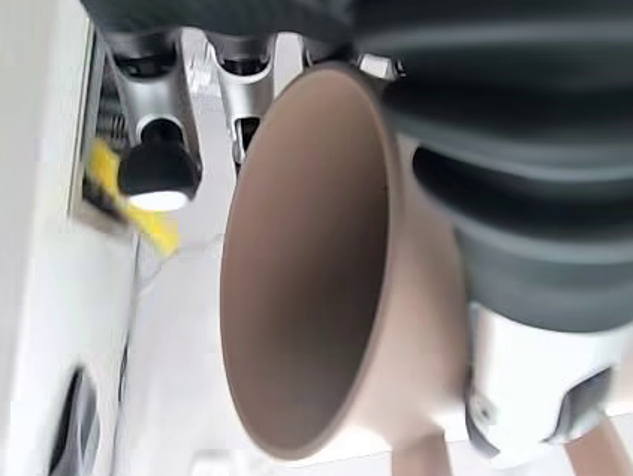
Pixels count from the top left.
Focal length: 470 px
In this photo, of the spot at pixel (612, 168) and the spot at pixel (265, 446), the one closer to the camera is the spot at pixel (612, 168).
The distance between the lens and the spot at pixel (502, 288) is 62mm.
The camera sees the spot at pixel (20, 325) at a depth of 305mm.
